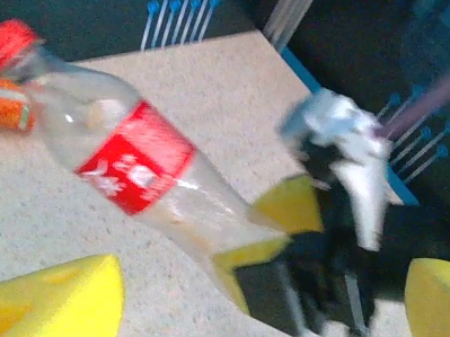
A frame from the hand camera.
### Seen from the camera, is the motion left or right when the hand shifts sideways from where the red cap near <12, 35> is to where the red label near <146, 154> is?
right

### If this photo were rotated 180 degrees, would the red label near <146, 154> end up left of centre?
no

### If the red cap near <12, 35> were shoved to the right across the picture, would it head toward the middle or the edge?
the middle

